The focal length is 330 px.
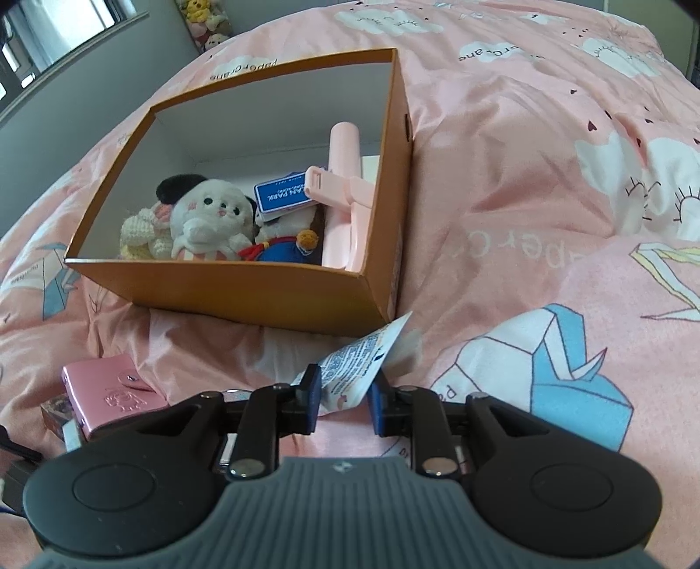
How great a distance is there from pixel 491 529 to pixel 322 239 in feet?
0.74

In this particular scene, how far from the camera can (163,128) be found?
331 mm

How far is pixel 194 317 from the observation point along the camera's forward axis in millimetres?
278

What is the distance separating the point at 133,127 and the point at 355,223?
29.68 inches

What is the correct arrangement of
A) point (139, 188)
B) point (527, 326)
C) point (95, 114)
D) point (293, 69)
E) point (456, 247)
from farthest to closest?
point (95, 114)
point (139, 188)
point (293, 69)
point (456, 247)
point (527, 326)

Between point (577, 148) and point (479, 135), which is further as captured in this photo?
point (479, 135)

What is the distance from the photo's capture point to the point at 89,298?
0.31 meters

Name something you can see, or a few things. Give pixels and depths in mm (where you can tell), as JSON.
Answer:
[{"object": "orange box", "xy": [262, 293], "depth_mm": 197}, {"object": "tube", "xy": [359, 363]}]

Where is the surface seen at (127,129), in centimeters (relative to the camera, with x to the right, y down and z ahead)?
(-55.7, -42.1, 61.8)

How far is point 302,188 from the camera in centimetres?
23.9

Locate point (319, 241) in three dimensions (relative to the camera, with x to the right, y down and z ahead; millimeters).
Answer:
(-20, -40, 243)

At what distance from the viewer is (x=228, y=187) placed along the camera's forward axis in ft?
0.89

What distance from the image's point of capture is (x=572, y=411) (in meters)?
0.09

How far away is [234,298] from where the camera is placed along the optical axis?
21.9cm

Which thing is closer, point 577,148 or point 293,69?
point 577,148

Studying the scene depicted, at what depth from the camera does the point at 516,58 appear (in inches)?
14.12

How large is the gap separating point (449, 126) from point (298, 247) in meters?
0.19

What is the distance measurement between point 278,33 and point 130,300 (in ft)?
2.37
